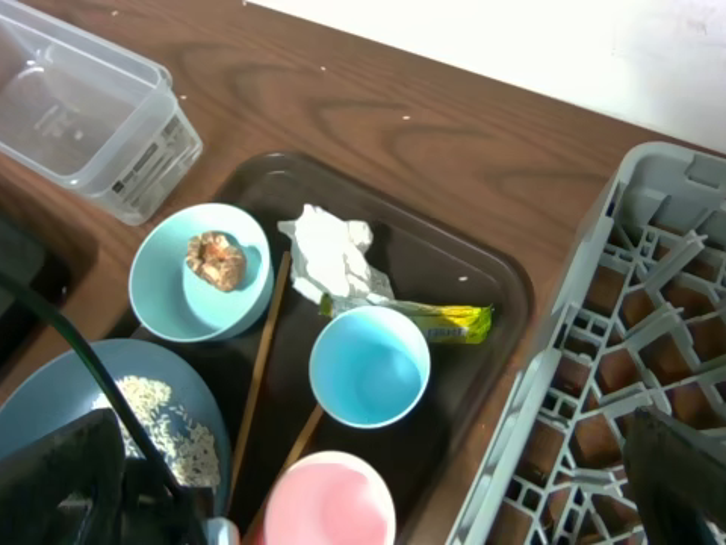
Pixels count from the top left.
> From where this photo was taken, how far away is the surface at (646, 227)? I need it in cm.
Roughly 38.4 cm
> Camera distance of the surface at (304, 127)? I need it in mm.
Roughly 502 mm
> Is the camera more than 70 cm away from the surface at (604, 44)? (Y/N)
N
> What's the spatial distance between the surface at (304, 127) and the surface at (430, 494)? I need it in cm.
Roughly 35.8 cm
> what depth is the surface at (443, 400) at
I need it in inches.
Roughly 14.8 in
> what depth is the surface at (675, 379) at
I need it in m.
Roughly 0.351 m
